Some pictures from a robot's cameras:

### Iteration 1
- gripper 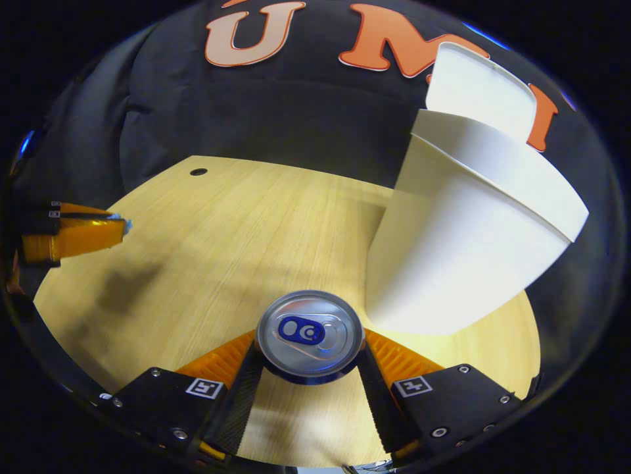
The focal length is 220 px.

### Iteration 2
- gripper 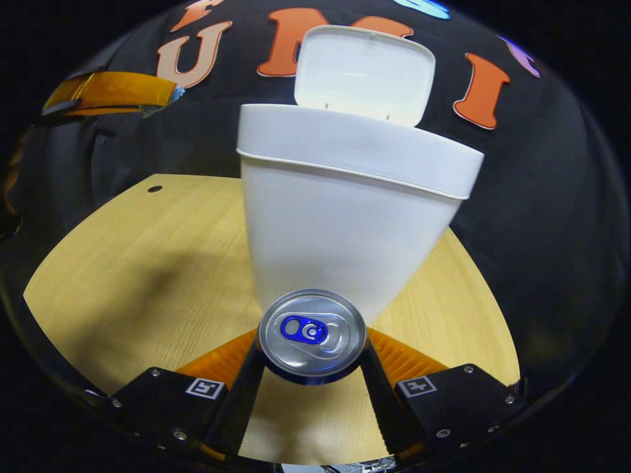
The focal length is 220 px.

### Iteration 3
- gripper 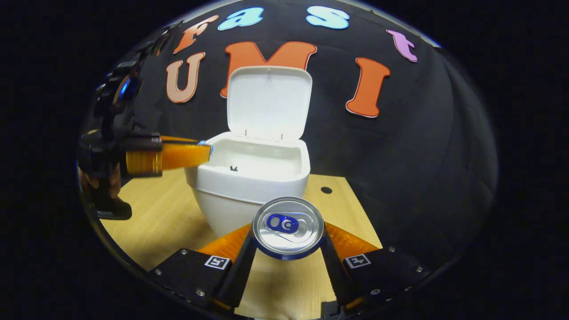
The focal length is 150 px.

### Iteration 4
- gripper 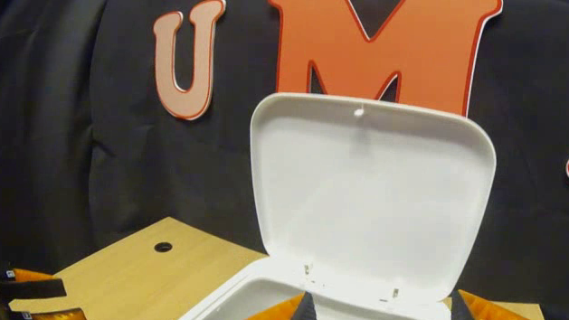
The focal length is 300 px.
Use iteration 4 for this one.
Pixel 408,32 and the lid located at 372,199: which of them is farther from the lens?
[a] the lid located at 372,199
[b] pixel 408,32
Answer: [b] pixel 408,32
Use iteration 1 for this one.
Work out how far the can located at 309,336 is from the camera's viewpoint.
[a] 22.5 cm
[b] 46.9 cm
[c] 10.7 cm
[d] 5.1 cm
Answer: [c] 10.7 cm
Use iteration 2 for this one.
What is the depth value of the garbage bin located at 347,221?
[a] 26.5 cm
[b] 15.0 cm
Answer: [b] 15.0 cm
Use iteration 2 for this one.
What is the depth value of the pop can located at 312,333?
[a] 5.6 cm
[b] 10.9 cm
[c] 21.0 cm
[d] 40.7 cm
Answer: [b] 10.9 cm
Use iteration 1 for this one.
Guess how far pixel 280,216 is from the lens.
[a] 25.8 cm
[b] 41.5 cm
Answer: [b] 41.5 cm
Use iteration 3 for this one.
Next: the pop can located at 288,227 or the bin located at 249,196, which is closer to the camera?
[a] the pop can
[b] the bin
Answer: [a] the pop can
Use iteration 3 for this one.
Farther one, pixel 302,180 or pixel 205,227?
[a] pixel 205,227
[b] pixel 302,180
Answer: [a] pixel 205,227
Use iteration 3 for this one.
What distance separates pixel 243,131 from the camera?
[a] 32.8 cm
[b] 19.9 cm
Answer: [a] 32.8 cm
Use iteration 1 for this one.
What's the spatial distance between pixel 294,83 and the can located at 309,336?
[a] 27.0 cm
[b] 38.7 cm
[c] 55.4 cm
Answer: [c] 55.4 cm
